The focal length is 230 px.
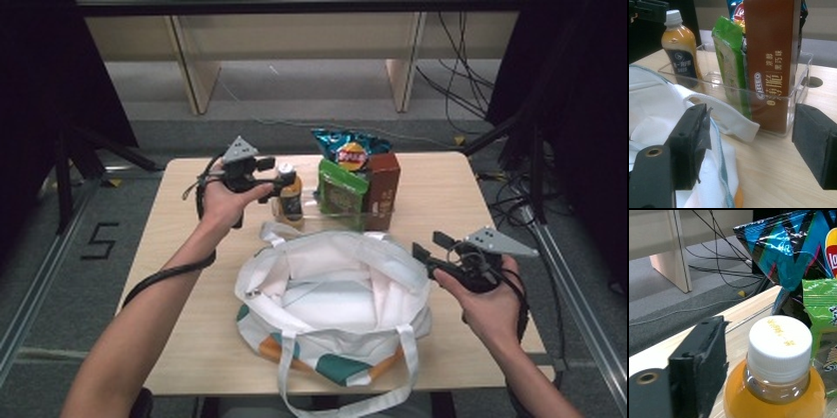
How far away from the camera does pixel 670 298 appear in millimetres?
1680

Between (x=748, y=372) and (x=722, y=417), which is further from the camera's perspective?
(x=722, y=417)

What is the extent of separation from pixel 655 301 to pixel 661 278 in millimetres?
322

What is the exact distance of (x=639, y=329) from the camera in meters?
1.435

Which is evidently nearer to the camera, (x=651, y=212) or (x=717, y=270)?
(x=651, y=212)

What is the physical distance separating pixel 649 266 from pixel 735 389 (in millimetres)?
2104

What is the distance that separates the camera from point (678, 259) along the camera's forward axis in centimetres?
156.6

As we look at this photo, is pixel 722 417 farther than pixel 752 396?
Yes

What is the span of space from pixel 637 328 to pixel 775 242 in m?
1.396

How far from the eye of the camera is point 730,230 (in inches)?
65.32

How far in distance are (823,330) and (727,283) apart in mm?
1654

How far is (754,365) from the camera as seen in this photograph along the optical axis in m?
0.106

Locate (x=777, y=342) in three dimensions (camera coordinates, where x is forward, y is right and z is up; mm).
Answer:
(101, 20, -13)

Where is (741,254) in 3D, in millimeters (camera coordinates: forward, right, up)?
(2002, 84, 516)

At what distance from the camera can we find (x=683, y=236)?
1.482 meters

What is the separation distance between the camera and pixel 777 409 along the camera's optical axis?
109 millimetres

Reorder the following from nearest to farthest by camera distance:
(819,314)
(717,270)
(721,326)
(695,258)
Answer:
(721,326) → (819,314) → (717,270) → (695,258)

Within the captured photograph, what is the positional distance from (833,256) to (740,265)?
1.879 metres

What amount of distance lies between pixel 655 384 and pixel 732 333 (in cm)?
30.2

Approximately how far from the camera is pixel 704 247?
212.3 centimetres

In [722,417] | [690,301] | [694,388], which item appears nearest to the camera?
[694,388]

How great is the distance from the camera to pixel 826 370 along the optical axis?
0.716 ft

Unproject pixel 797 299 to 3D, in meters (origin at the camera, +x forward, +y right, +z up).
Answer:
(0.208, 0.060, 0.013)
